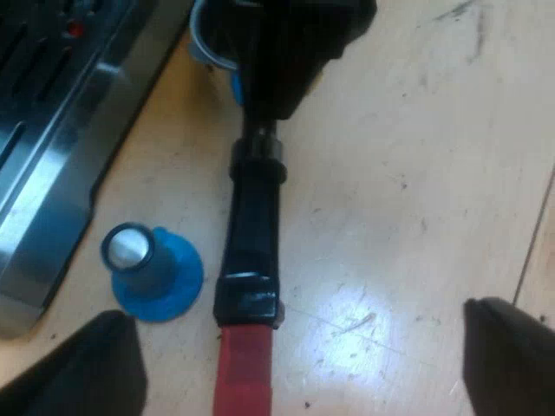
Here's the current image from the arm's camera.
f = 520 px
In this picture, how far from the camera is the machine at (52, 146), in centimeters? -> 27.2 centimeters
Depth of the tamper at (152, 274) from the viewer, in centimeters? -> 25.1 centimeters
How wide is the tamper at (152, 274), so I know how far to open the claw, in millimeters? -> 50 millimeters
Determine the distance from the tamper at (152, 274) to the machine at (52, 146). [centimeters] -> 8.7 centimeters
